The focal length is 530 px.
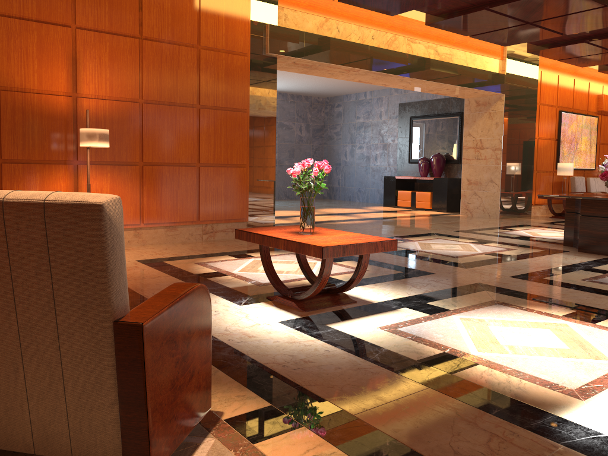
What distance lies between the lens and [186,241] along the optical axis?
23.9 feet

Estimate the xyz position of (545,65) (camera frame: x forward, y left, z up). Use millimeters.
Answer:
(12531, -5749, 3381)

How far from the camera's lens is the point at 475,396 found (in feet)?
8.10

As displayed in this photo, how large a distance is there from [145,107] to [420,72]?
534 cm

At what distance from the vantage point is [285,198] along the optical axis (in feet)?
57.0

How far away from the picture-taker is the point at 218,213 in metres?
7.51

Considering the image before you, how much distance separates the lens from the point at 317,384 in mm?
2572

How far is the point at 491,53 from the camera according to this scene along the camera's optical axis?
11221 mm

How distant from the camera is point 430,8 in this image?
755cm

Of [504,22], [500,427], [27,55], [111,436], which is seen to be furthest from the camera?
[504,22]

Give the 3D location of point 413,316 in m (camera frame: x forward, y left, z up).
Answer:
(3.79, -0.79, -0.79)

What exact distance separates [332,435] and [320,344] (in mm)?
1073

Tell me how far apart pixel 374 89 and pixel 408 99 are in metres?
1.33

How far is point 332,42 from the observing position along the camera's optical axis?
8481mm

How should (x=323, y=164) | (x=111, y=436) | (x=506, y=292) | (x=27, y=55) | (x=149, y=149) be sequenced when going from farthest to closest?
(x=149, y=149) → (x=27, y=55) → (x=506, y=292) → (x=323, y=164) → (x=111, y=436)

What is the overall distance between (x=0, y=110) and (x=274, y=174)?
3.72 m

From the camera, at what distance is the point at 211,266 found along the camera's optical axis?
5531mm

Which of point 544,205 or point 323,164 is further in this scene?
point 544,205

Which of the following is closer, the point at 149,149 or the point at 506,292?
the point at 506,292

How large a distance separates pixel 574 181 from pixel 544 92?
230 centimetres

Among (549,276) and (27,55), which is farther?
(27,55)

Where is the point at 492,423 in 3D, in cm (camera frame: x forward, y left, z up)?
(220, -79, -91)

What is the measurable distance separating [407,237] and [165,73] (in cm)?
428
